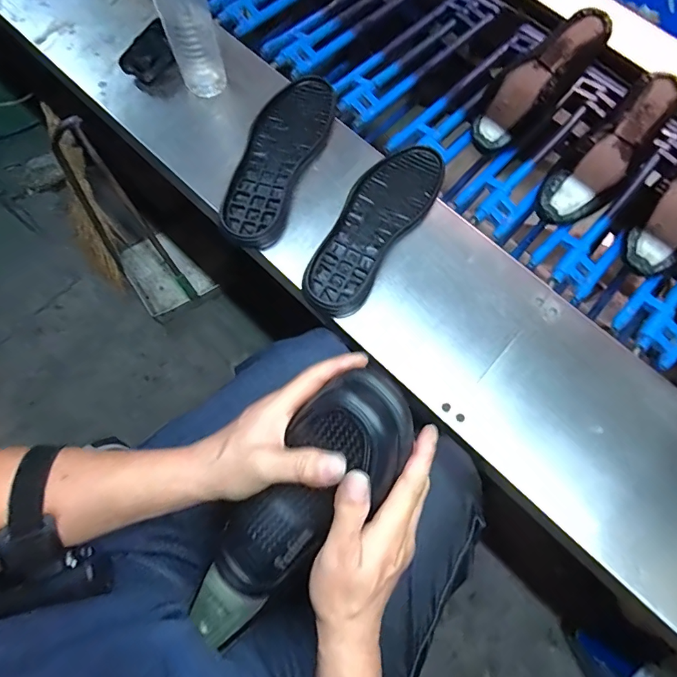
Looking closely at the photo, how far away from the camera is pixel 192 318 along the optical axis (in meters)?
1.32

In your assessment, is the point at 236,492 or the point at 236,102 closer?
the point at 236,492

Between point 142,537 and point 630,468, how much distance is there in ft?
1.73

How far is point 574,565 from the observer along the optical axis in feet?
3.65

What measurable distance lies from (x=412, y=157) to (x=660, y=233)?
364 mm

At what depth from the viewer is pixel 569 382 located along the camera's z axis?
55.1 centimetres

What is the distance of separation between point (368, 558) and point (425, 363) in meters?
0.27

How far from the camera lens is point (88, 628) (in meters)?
0.29

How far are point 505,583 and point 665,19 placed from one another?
4.054ft

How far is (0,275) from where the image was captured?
1364mm

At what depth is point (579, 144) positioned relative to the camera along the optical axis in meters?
0.62

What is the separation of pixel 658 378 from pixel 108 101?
33.52 inches

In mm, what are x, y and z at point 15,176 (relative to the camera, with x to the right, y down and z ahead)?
(-1015, -522, 1438)

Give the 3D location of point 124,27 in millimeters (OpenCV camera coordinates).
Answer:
(-338, -496, 687)

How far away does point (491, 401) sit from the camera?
21.21 inches

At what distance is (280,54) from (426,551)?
754mm

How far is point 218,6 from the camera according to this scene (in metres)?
0.75

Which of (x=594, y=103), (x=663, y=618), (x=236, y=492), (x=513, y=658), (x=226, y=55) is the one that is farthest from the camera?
(x=513, y=658)

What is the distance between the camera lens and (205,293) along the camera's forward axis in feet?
4.31

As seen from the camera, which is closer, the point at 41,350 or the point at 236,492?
the point at 236,492

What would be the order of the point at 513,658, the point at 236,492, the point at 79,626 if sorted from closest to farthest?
the point at 79,626 < the point at 236,492 < the point at 513,658

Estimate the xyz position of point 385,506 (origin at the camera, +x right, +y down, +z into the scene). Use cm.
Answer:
(3.7, 12.2, 34.2)

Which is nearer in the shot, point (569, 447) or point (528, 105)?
point (569, 447)
